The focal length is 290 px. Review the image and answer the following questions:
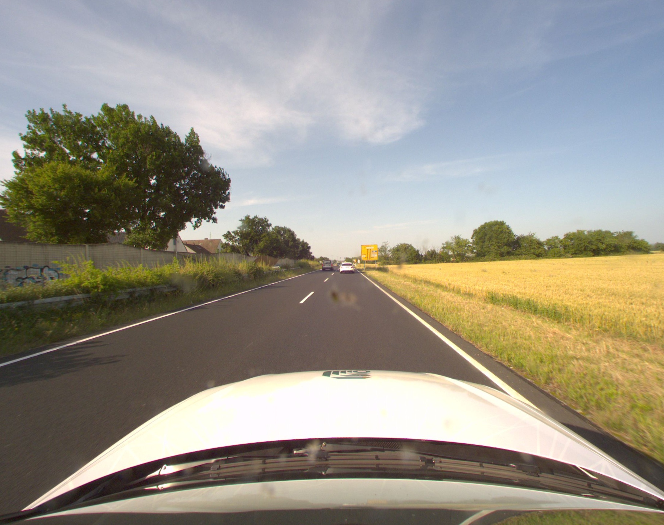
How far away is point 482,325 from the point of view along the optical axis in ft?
21.9

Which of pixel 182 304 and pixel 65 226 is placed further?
pixel 65 226

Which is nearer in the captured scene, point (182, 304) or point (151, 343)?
point (151, 343)

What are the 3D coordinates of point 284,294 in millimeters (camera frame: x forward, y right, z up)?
(14359, -2282, -1517)

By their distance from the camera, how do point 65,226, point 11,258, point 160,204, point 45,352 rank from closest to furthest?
point 45,352 → point 11,258 → point 65,226 → point 160,204

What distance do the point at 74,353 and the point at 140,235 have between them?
116 ft

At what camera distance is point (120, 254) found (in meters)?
26.6

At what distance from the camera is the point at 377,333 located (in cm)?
627

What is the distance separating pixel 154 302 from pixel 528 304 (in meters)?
14.2

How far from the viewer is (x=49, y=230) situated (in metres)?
24.8

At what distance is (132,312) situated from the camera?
938cm

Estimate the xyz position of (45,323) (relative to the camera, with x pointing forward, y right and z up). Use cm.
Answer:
(650, -610, -129)

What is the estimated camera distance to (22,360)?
4.97 meters

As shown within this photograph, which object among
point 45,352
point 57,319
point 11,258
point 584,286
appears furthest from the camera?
point 11,258

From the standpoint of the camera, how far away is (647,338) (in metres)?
6.65

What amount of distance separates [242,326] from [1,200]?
2912cm

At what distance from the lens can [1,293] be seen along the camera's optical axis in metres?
6.61

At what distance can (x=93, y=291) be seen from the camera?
8.61 m

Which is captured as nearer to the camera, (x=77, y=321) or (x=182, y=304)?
(x=77, y=321)

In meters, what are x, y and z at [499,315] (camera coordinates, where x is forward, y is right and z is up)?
(7.94, 4.65, -1.43)

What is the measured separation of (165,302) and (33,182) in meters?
22.8

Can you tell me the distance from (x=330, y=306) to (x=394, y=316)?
2.72 meters

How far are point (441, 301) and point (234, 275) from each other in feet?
43.9
